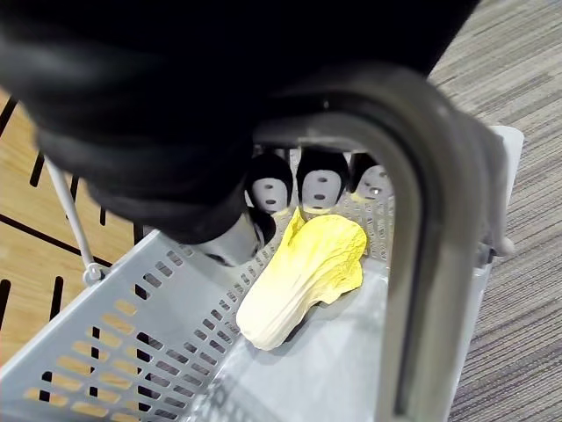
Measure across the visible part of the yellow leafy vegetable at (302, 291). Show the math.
Physical size ≈ 17.2 cm
Edge pixels: (268, 349), (345, 218)
Apparent size = sqrt((345 - 268)^2 + (349 - 218)^2) = 152 px
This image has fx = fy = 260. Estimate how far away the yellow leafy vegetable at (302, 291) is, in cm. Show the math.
Distance = focal length * physical size / apparent size = 260 * 17.2 / 152 = 29.4 cm
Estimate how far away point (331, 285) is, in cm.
31.3
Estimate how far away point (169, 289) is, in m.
0.257
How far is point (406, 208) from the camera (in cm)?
6.0
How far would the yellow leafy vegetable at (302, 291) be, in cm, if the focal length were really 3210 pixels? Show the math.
Distance = focal length * physical size / apparent size = 3210 * 17.2 / 152 = 363.2 cm
